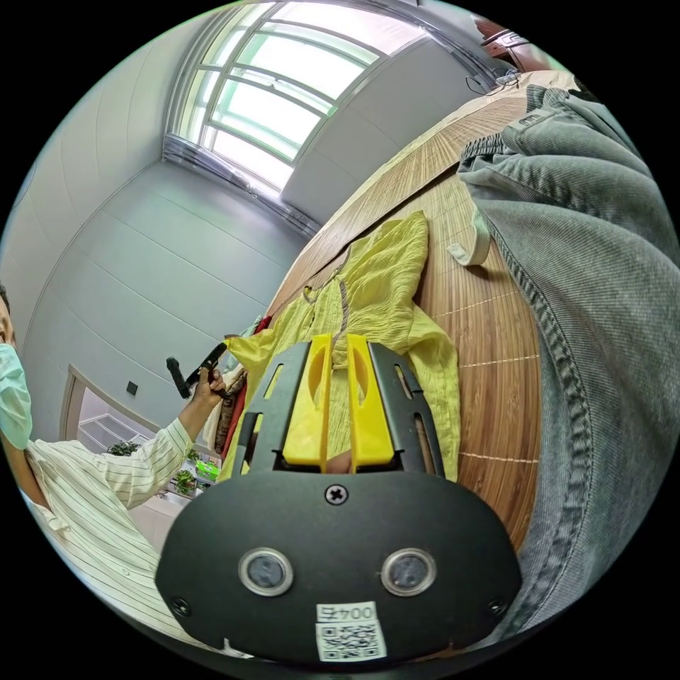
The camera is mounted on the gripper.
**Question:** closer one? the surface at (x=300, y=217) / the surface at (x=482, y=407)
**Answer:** the surface at (x=482, y=407)

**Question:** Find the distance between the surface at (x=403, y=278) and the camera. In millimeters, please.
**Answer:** 216 mm

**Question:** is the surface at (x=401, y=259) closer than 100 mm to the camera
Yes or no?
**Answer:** no

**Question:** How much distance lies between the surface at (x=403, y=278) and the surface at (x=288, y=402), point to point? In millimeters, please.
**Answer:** 195 mm

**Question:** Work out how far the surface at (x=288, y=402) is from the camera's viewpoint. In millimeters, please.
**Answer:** 76 mm

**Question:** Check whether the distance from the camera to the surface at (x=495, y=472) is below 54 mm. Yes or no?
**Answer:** no

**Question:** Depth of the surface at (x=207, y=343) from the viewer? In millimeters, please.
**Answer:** 1712 mm

